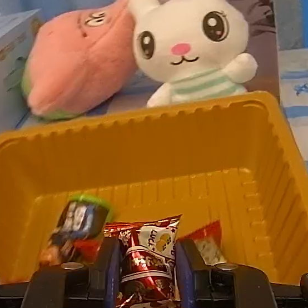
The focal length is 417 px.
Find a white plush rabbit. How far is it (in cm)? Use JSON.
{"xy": [193, 37], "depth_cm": 38.8}
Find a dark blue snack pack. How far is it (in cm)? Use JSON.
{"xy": [75, 223], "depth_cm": 34.6}
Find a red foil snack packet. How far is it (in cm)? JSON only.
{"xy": [145, 265], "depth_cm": 13.2}
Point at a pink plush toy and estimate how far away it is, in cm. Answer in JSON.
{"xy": [81, 53], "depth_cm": 50.1}
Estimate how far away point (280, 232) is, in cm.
29.2
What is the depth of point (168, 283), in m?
0.129
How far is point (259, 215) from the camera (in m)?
0.336
